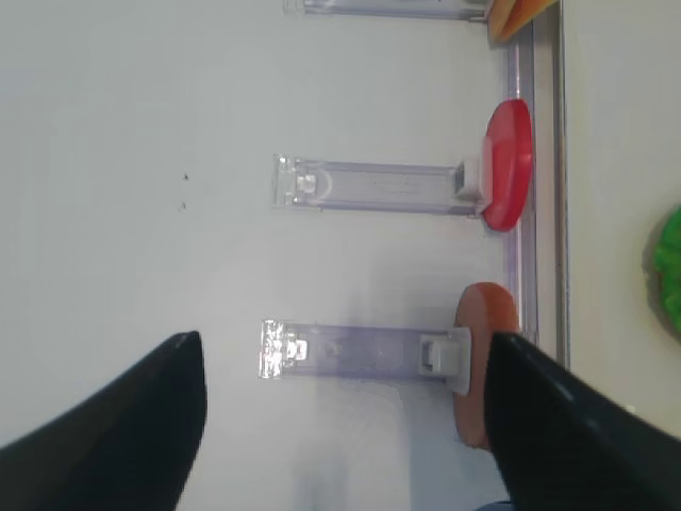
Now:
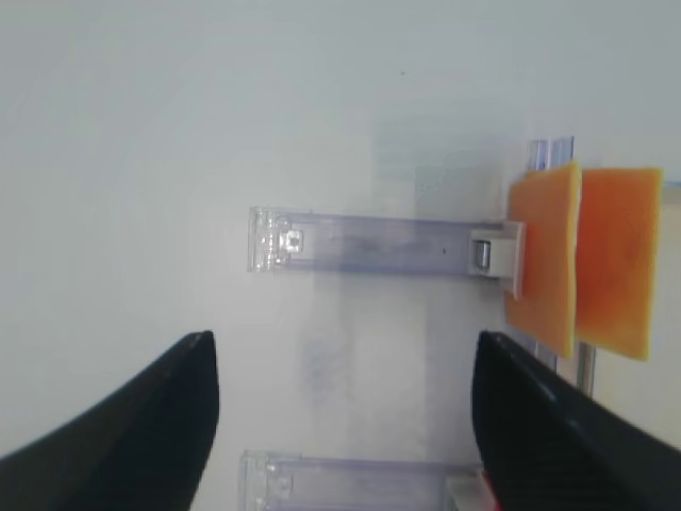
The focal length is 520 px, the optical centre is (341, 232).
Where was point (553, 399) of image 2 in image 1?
on the gripper
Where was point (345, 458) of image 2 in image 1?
[361, 164]
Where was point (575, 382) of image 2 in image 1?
[552, 101]
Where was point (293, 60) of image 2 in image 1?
out of view
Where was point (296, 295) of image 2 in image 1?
[320, 34]
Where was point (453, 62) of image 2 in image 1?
out of view
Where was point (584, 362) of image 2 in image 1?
[558, 84]
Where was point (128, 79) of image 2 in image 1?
out of view
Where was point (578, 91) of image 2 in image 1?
out of view
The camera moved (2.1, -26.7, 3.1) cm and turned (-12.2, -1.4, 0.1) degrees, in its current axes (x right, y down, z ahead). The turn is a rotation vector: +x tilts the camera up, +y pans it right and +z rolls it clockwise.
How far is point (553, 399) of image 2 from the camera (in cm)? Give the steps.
Same point in image 1: it moves with the camera, so can't triangulate
Estimated depth ≈ 8.6 cm
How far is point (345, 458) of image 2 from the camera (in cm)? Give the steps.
Same point in image 1: (361, 164)
Lens distortion: small
Without the rotation = (361, 164) rotated by (12.2, 1.4, -0.1) degrees = (375, 46)
Shift in y = 46 − 458 = -412 px
Pixels from centre = 46 − 232 = -186 px
Depth = (focal length × move down − pixels from centre × move ahead) ÷ shift = (520 × (-26.7) − (-186) × 3.1) ÷ (-412) = (-13884 − (-576.6)) ÷ (-412) = -13307.4 ÷ (-412) = 32.3 cm
